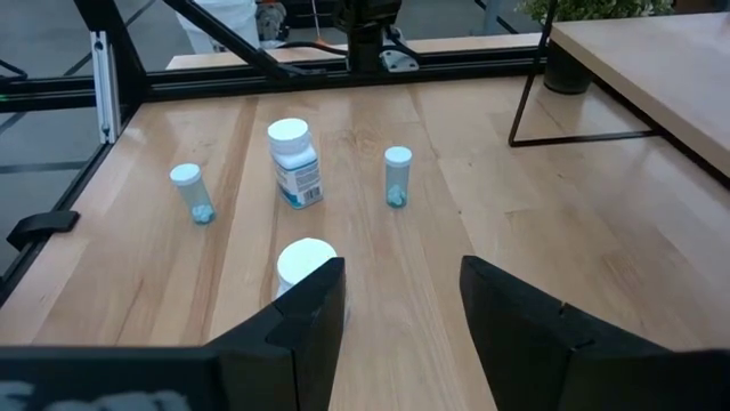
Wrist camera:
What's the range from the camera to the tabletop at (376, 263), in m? 0.342
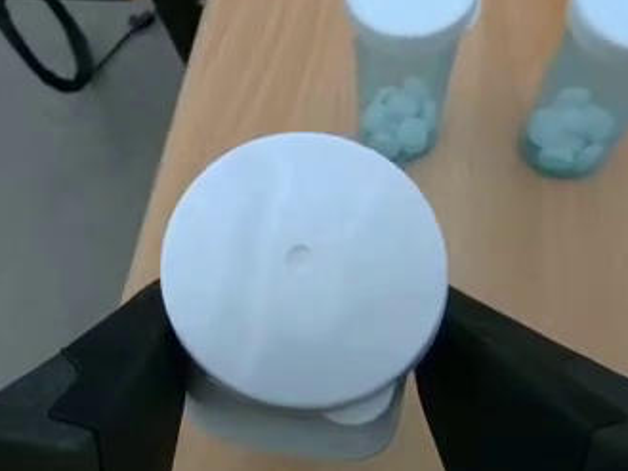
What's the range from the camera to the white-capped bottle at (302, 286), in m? 0.081
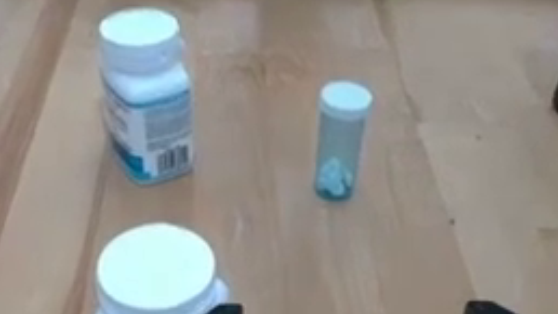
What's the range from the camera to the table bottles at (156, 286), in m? 0.227
